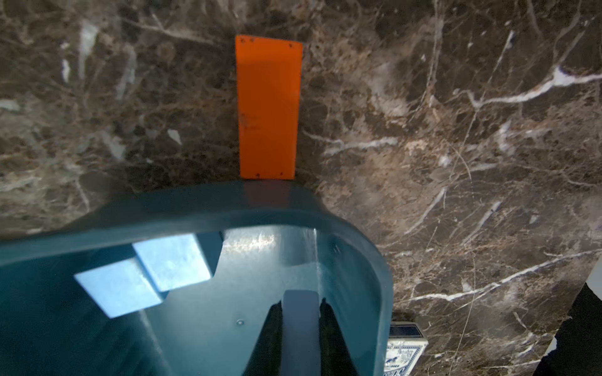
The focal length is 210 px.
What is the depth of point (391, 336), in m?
0.18
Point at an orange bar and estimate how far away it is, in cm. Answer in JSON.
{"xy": [268, 107], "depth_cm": 10.3}
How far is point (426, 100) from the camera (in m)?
0.13
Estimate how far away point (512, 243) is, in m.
0.18
